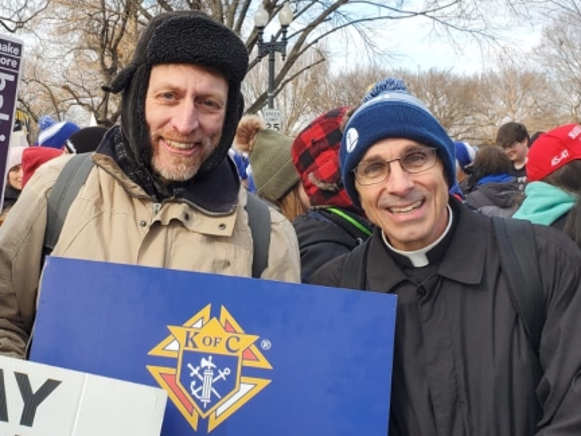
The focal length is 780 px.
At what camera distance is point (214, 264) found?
6.90 ft

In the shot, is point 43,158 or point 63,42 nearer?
point 43,158

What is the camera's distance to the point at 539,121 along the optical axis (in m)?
63.3

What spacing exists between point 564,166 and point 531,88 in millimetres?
66577

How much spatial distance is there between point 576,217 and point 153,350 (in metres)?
1.60

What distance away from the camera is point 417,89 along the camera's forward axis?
207 ft

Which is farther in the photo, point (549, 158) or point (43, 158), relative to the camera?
point (43, 158)

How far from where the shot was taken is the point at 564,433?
177 cm

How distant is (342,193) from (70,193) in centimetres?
140

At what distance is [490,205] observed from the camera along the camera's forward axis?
6.30 metres

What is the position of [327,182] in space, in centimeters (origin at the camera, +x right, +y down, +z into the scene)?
(15, -15, 335)

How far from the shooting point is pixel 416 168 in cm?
202

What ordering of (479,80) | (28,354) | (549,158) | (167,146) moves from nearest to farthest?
(28,354) < (167,146) < (549,158) < (479,80)

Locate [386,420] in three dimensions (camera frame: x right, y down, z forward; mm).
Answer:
(221, 474, 1834)

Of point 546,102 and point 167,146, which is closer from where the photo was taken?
point 167,146

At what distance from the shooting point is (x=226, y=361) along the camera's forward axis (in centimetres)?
183

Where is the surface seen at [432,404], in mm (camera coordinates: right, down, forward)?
(331, 443, 1879)

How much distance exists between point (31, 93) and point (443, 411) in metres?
33.9

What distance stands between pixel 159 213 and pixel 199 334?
44 cm

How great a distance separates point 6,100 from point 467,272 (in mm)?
3781

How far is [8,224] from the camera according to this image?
2181 mm

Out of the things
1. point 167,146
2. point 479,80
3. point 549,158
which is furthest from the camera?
point 479,80

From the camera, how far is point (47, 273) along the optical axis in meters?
1.80
